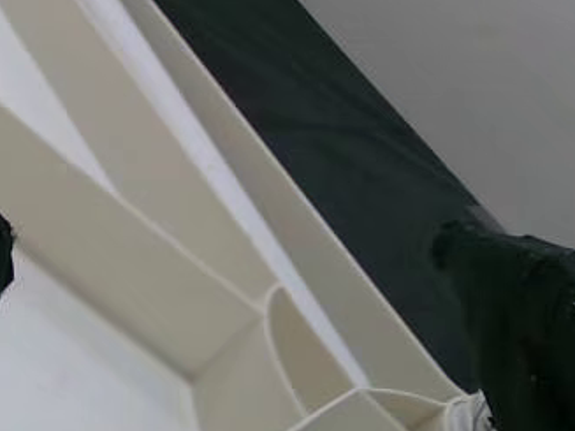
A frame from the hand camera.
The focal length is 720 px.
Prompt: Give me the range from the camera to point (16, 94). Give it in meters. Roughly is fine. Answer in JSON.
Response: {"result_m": 0.22}

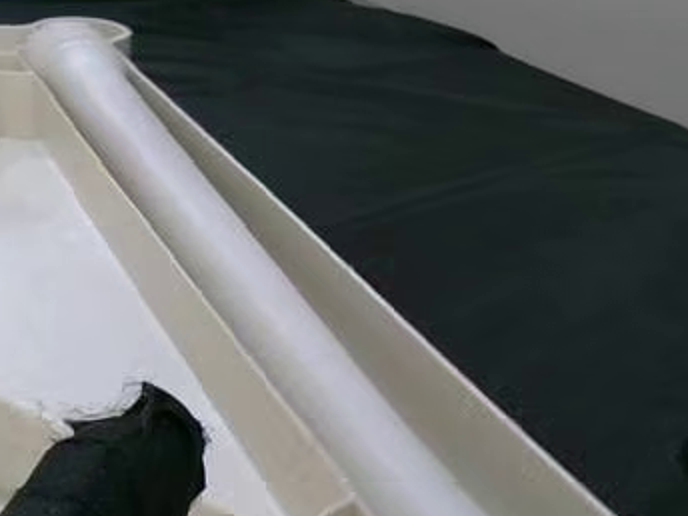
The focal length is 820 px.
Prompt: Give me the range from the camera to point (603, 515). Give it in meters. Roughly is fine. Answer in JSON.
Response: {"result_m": 0.18}

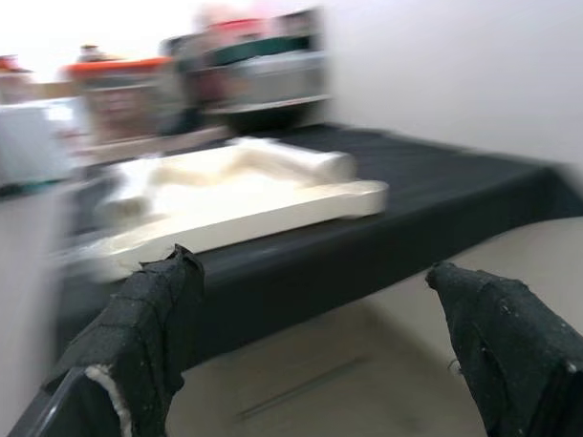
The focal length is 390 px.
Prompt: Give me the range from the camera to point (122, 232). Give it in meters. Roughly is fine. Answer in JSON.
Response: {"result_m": 0.50}

